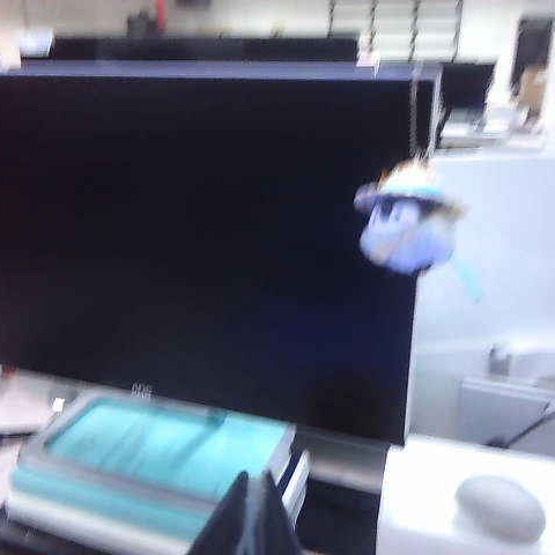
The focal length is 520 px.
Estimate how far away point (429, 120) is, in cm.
36.9
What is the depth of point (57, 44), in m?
0.707
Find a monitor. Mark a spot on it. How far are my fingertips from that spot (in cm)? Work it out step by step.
Where the fingertips would meet: at (254, 480), depth ≈ 9.6 cm
Monitor: at (170, 230), depth ≈ 45.3 cm
Forward = object depth - fingertip depth = 45.3 - 9.6 = 35.7 cm
Right of the fingertips ≈ -10.6 cm
Down from the fingertips ≈ -7.6 cm
Total distance = √(forward² + right² + down²) = √(35.7² + (-10.6)² + (-7.6)²) = 38.0 cm
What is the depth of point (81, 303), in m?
0.517
